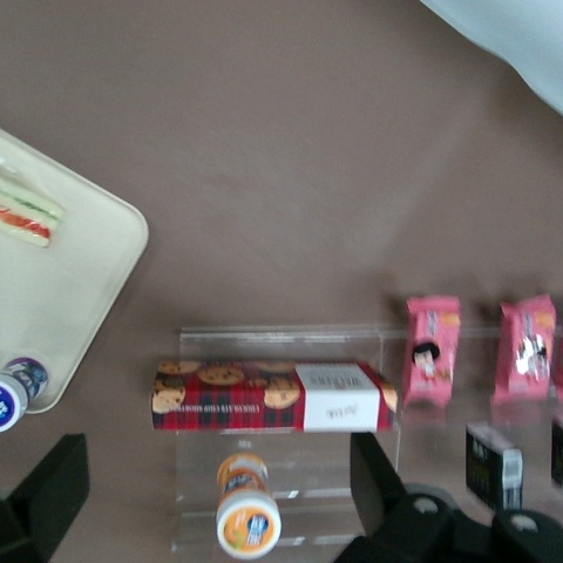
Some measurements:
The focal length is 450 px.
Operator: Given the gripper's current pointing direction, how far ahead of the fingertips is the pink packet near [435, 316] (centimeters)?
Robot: 32.8 centimeters ahead.
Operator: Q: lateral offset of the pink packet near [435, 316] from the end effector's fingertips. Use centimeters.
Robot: 20.5 centimeters to the right, roughly.
